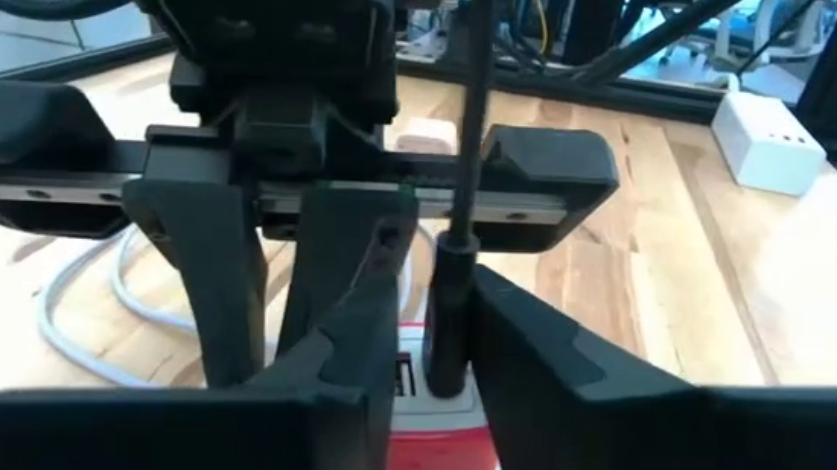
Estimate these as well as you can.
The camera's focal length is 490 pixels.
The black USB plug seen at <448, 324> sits 1.3cm from the gripper's fingertips.
